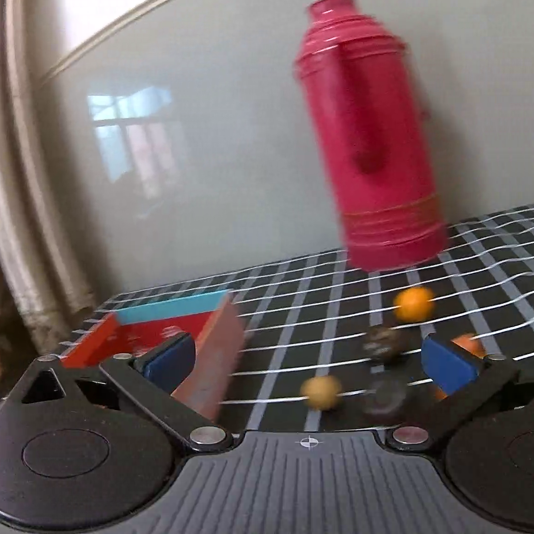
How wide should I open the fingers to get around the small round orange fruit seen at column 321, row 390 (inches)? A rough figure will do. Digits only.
1
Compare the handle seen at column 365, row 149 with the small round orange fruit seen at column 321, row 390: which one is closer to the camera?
small round orange fruit
